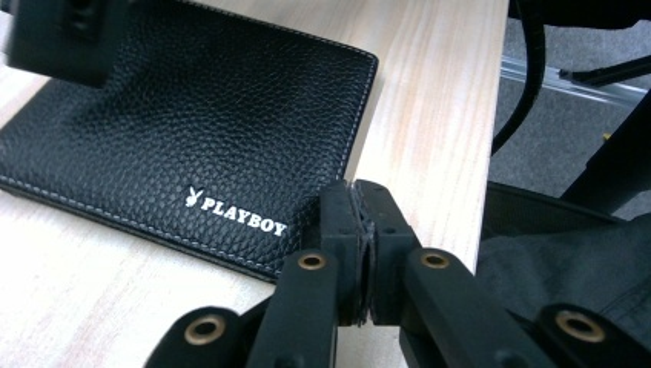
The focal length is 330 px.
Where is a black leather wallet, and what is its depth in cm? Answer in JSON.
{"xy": [191, 155], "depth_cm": 11.5}
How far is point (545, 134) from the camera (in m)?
0.980
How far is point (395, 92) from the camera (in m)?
0.150
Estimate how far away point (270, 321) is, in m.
0.051
